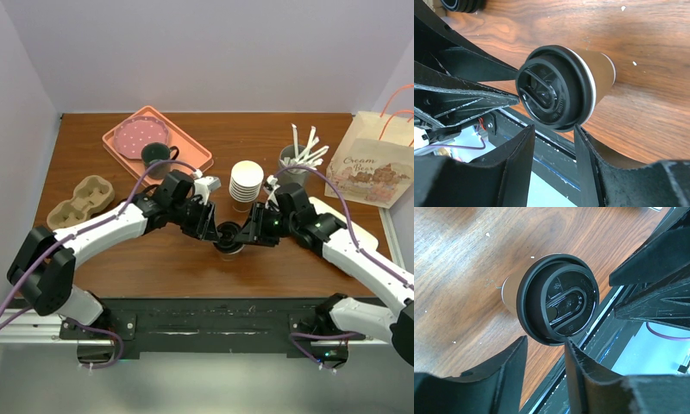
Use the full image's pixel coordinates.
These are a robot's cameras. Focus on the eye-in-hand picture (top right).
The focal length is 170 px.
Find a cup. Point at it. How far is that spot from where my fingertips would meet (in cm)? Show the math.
Where the fingertips would meet: pixel (554, 126), depth ≈ 14.9 cm
Cup: pixel (558, 88), depth ≈ 15.1 cm
Ahead = object depth - fingertip depth = 15.1 - 14.9 = 0.2 cm
Right of the fingertips ≈ 0.4 cm
Down from the fingertips ≈ -3.3 cm
Distance = √(ahead² + right² + down²) = √(0.2² + 0.4² + (-3.3)²) = 3.3 cm
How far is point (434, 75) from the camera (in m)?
0.129
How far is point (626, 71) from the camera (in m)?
0.214
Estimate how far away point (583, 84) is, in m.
0.143
